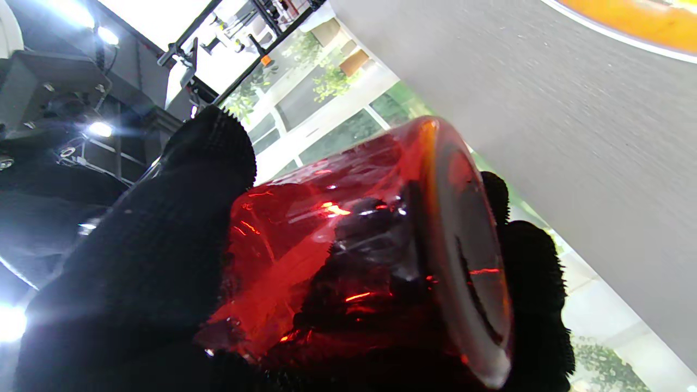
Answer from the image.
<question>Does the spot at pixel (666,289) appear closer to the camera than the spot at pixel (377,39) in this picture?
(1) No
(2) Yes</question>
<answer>(2)</answer>
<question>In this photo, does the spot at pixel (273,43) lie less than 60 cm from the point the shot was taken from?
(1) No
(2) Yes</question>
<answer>(1)</answer>
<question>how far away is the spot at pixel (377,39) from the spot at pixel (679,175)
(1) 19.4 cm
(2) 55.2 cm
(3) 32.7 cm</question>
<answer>(2)</answer>
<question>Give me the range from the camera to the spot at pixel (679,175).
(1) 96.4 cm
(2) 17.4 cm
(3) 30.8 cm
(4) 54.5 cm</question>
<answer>(2)</answer>
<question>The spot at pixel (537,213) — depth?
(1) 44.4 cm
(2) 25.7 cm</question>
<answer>(1)</answer>
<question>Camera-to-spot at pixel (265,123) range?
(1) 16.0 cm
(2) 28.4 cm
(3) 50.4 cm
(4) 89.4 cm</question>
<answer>(4)</answer>
